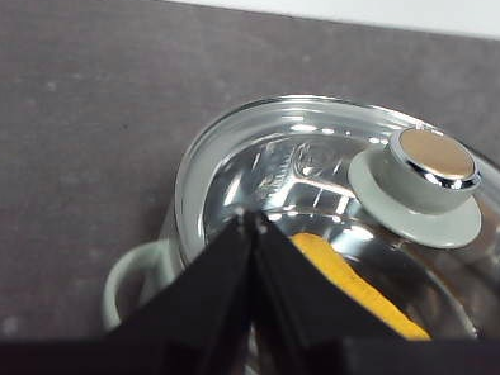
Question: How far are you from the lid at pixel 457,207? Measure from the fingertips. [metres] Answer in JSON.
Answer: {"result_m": 0.181}

